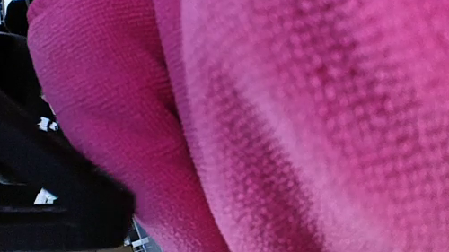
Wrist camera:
(1) In this image, is the pink towel near (x=335, y=70) less than 4 cm from the tips of the fingers?
Solution: nope
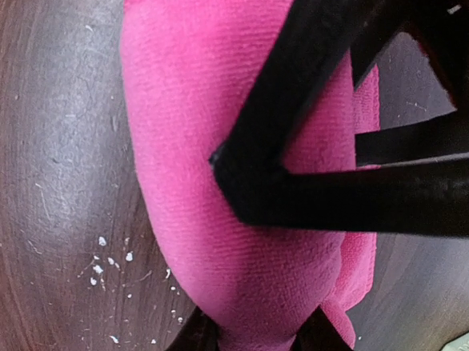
(2) In this image, is the pink towel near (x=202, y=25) less than 5 cm from the tips of the fingers?
Solution: nope
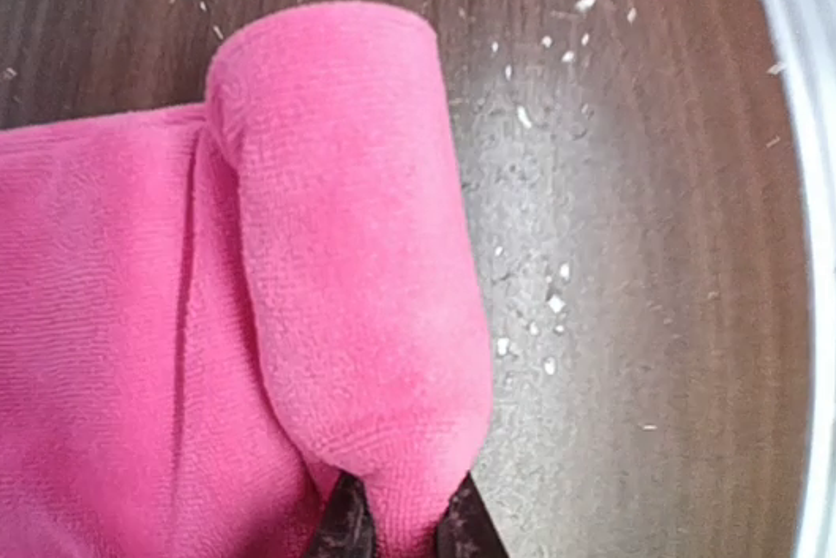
(3) In this image, is the pink towel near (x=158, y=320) less than 3.3 cm from the tips of the fingers?
Solution: nope
